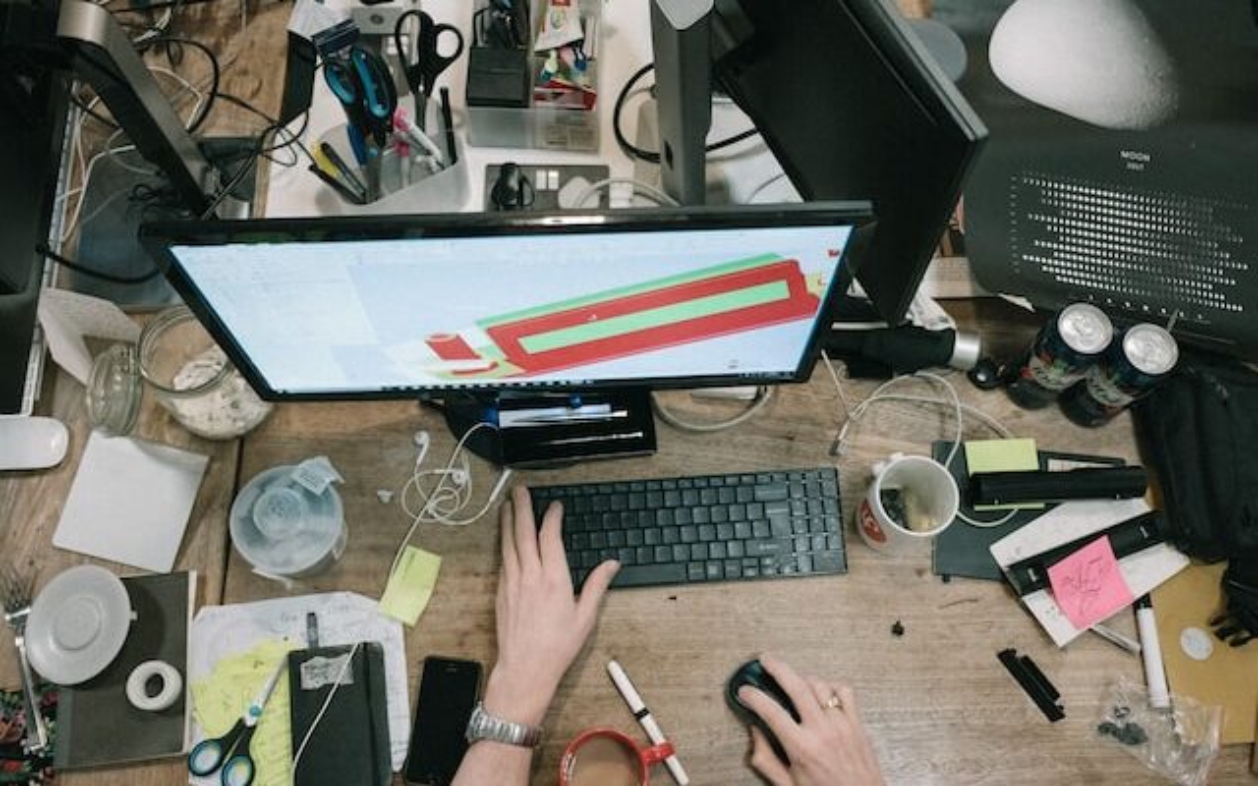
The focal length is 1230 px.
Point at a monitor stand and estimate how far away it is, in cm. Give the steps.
Position in the image: (553, 425)
Edges: (447, 423), (653, 427)
Apparent span = sqrt((653 - 447)^2 + (427 - 423)^2) = 206 px
Real span: about 21.7 cm
Distance = focal length * real span / apparent span = 1230 * 21.7 / 206 = 129.6 cm
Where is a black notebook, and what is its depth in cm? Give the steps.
Position in the image: (105, 694)
Edges: (93, 765), (185, 572)
Apparent span = sqrt((185 - 93)^2 + (765 - 572)^2) = 214 px
Real span: about 20.5 cm
Distance = focal length * real span / apparent span = 1230 * 20.5 / 214 = 117.8 cm
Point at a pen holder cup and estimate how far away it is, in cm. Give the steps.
Position in the image: (392, 183)
Edges: (323, 185), (470, 189)
Apparent span = sqrt((470 - 323)^2 + (189 - 185)^2) = 147 px
Real span: about 16.0 cm
Distance = focal length * real span / apparent span = 1230 * 16.0 / 147 = 133.9 cm
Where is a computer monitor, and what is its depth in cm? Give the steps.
Position in the image: (514, 297)
Edges: (189, 303), (832, 291)
Apparent span = sqrt((832 - 189)^2 + (303 - 291)^2) = 643 px
Real span: about 56.0 cm
Distance = focal length * real span / apparent span = 1230 * 56.0 / 643 = 107.1 cm
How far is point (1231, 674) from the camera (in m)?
1.231
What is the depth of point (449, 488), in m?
1.280
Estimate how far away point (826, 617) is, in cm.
124.1
